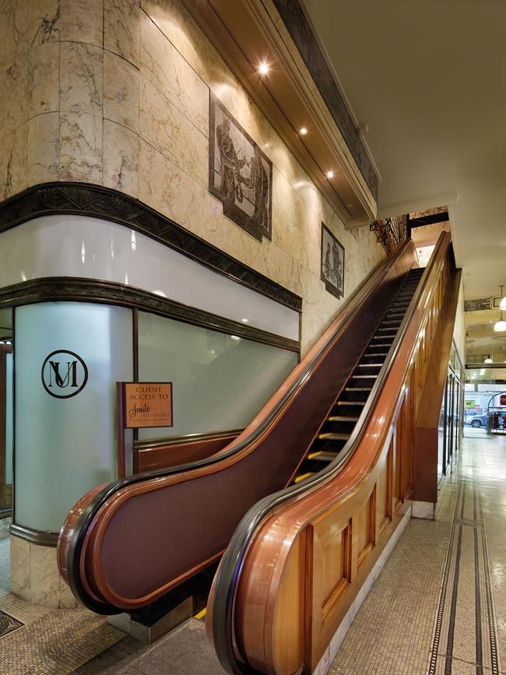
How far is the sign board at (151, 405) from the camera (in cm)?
241.4
